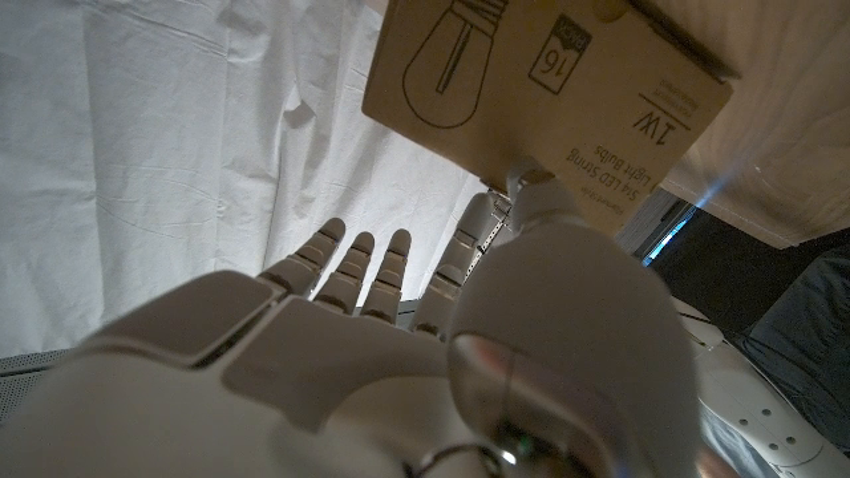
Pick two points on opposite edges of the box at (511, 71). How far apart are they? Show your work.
Real size ≈ 15.0 cm
Edges: (384, 21), (691, 144)
Size in pixels = √((691 − 384)² + (144 − 21)²) = 331 px
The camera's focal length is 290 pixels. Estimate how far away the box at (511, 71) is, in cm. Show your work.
Depth = focal length × real size ÷ size in pixels = 290 × 15.0 ÷ 331 = 13.1 cm
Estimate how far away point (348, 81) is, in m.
0.690
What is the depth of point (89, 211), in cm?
55.7
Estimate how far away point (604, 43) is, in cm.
12.3
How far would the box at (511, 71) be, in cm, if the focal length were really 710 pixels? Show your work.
Depth = focal length × real size ÷ size in pixels = 710 × 15.0 ÷ 331 = 32.2 cm
